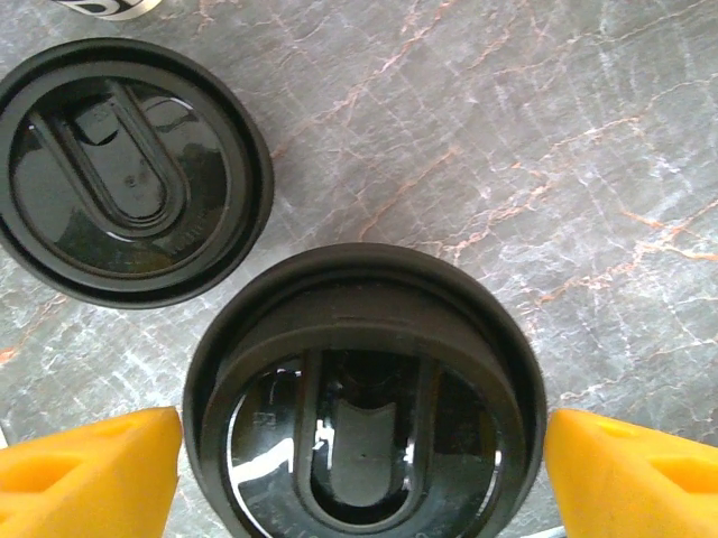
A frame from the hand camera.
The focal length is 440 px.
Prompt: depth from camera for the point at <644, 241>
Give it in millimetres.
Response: 207 mm

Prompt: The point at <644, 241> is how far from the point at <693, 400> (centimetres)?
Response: 8.8 cm

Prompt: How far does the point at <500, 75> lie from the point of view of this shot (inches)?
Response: 7.7 in

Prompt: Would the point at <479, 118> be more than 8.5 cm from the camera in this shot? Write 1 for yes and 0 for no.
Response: 1

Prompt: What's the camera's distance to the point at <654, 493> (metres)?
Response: 0.061 m

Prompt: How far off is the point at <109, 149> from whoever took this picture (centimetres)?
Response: 13.2 cm

